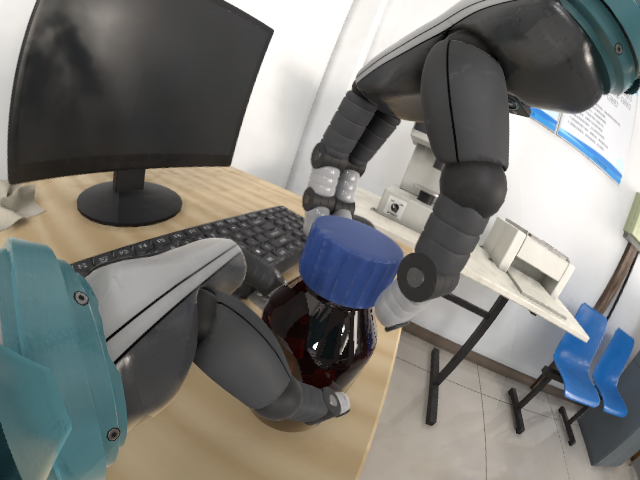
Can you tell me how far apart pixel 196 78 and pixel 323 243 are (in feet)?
1.304

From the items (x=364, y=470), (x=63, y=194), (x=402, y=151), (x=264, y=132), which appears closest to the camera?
(x=63, y=194)

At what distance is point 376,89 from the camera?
0.307 feet

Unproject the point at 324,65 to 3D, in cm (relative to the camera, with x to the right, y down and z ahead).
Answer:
(2.5, -96.9, 120.8)

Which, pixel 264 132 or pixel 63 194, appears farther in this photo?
pixel 264 132

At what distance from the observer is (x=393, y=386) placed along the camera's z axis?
1104 millimetres

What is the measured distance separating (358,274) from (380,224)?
65.2cm

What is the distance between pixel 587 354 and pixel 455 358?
3.309 feet

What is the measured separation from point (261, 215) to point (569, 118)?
1675 millimetres

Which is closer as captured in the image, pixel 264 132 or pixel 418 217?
pixel 418 217

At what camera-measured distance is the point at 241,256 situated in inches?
4.89

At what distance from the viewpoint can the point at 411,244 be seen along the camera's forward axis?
27.50 inches

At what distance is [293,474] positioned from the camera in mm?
119

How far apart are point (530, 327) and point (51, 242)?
2.062 meters

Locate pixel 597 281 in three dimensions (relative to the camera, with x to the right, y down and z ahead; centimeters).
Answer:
(179.2, 26.8, 95.1)

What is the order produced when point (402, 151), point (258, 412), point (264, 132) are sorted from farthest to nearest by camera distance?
point (402, 151) → point (264, 132) → point (258, 412)

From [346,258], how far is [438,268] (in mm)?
40

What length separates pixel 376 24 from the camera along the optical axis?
1099mm

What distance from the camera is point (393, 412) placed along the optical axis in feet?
3.134

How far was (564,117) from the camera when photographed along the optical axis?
0.852 m

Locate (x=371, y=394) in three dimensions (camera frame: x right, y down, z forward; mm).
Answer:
(47, 141, 203)

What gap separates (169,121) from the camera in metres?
0.331

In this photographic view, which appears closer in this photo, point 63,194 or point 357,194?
point 63,194
